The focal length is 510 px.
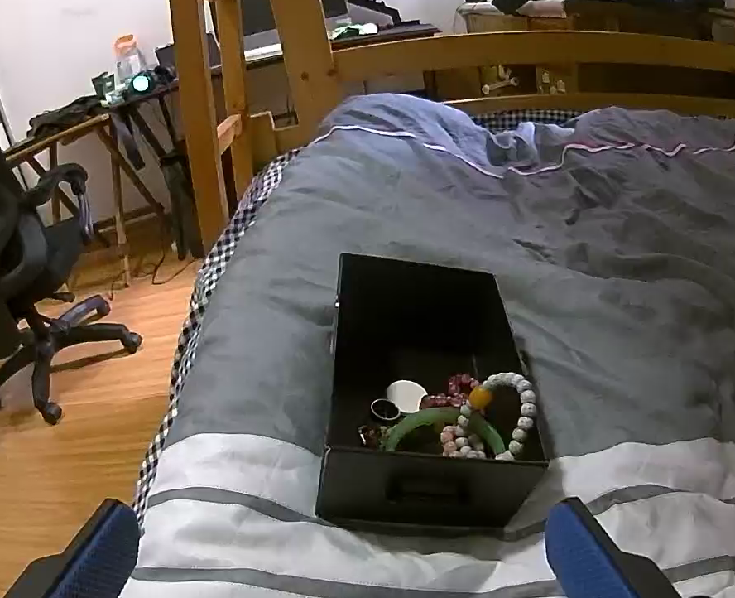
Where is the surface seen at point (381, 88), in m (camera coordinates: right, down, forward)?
(0.065, -0.916, 2.087)

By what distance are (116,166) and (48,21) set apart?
0.961 m

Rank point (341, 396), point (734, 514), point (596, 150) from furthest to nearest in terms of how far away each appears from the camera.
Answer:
point (596, 150)
point (341, 396)
point (734, 514)

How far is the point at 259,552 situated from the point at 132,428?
1133 mm

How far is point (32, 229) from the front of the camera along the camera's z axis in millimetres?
1150

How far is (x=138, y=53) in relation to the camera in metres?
1.939

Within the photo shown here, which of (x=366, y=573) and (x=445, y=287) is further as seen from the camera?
(x=445, y=287)

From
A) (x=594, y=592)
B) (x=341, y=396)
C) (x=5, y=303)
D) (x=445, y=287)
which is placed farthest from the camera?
(x=5, y=303)

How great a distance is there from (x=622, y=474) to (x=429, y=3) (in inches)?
84.19

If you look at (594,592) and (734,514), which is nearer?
(594,592)

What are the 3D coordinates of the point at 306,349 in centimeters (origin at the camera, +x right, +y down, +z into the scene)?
(-4.4, 3.7, 37.1)

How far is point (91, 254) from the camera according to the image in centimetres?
217.9

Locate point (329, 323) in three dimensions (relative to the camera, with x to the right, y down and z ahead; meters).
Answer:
(-0.030, 0.019, 0.399)

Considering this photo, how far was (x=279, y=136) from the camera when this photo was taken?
1.017 metres

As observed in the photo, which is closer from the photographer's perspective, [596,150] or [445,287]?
[445,287]

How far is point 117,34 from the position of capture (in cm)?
191.9

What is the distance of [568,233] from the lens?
51.9 centimetres

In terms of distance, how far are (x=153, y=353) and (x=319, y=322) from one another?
1.251 meters

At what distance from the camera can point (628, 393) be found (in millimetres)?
325

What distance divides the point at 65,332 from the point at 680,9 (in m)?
1.941

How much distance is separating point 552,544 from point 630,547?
176mm

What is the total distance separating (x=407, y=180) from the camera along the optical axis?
0.572 metres

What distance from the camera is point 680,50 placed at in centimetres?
90.5
